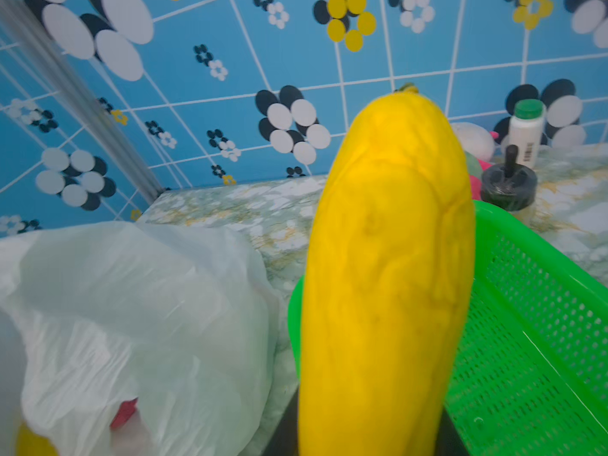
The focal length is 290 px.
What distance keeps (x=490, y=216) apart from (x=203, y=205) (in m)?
0.619

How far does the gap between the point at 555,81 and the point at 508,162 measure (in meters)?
0.279

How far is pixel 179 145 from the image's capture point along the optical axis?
78.1cm

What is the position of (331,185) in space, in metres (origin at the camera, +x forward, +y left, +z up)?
(0.067, -0.007, 0.010)

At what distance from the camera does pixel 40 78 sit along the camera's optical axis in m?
0.702

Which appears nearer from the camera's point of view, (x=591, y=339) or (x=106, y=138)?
(x=591, y=339)

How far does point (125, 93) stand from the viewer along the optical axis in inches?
28.57

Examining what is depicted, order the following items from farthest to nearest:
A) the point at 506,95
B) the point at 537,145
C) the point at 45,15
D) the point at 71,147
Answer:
the point at 71,147
the point at 45,15
the point at 506,95
the point at 537,145

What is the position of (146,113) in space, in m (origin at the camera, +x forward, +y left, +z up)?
(0.745, 0.356, 0.253)

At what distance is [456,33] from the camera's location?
0.423 metres

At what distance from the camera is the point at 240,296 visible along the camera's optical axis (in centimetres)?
33.5

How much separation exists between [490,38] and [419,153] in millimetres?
523

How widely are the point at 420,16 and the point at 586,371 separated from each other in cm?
49.8

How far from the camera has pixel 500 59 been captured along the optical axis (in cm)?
42.1

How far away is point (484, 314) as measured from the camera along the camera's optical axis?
31.2 centimetres

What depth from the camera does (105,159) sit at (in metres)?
0.809

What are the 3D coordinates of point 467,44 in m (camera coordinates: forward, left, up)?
(0.427, -0.272, 0.288)

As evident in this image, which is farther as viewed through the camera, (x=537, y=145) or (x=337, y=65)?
(x=337, y=65)

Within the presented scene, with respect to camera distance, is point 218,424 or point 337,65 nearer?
point 218,424

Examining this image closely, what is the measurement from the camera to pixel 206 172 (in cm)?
81.2

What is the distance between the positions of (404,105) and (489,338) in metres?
0.325

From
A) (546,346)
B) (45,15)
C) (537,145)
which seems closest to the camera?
(546,346)

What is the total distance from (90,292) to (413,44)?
1.722 feet
